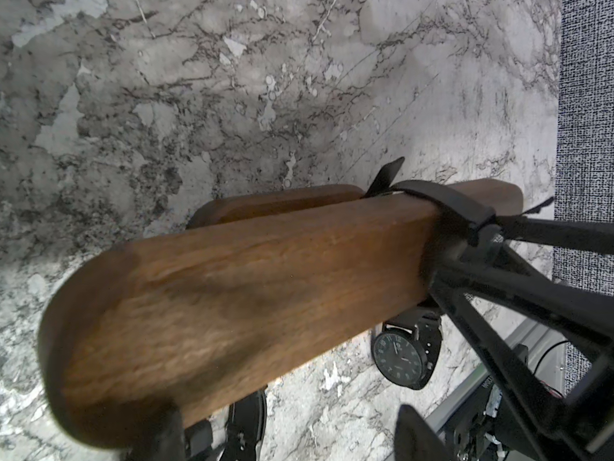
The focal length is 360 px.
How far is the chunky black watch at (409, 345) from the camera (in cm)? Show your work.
Physical span ≈ 4.6 cm
Edges: (374, 337), (439, 353)
Span in pixels = √((439 − 374)² + (353 − 337)²) = 67 px
Depth = focal length × physical span ÷ span in pixels = 360 × 4.6 ÷ 67 = 24.7 cm
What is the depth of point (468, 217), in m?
0.14
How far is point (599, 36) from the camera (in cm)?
51.4
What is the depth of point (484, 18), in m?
0.34
